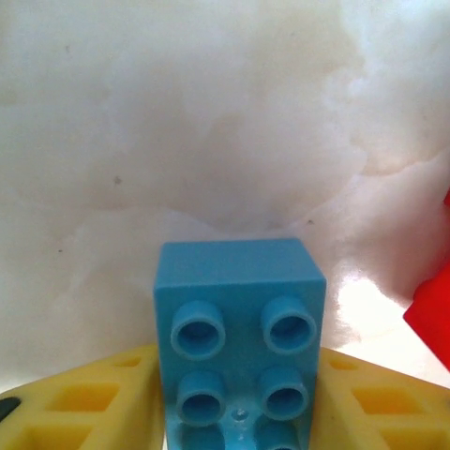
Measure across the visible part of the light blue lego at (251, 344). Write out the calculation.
True size: about 3.1 cm
Opposite edges: (158, 344), (319, 344)
Size in pixels = 319 - 158 = 161 px
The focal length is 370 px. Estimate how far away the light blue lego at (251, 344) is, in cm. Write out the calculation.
Distance = focal length * true size / size in pixels = 370 * 3.1 / 161 = 7.1 cm
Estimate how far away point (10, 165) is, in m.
0.07
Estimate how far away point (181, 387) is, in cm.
7.2
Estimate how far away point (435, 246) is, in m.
0.09
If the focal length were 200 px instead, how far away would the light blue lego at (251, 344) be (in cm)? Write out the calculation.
Distance = focal length * true size / size in pixels = 200 * 3.1 / 161 = 3.9 cm
